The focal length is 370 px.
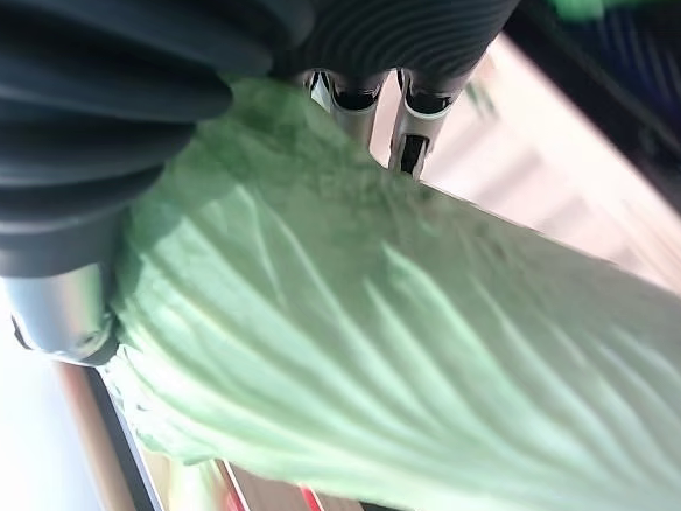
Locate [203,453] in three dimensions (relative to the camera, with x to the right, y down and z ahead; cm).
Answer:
(-3.6, 5.2, 9.4)

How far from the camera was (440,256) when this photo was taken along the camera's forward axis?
81mm

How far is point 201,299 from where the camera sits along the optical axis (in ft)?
0.242

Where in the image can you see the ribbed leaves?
(409,362)

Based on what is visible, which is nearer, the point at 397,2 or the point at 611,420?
the point at 397,2

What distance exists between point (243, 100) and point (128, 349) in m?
0.061

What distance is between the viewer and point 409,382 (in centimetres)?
7.8

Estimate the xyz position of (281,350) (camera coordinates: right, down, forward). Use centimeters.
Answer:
(-1.2, 2.0, 7.6)

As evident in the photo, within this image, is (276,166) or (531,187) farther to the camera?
(531,187)

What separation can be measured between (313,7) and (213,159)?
1.24 inches

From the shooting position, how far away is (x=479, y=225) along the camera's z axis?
88mm

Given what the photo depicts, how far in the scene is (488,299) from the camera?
8.5 centimetres

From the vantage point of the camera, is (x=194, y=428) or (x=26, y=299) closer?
(x=26, y=299)

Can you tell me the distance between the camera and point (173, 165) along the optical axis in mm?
72

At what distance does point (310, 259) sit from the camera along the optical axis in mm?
73

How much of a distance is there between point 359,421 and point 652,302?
3.10 inches

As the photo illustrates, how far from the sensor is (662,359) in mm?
97

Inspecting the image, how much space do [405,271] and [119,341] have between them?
6.6cm
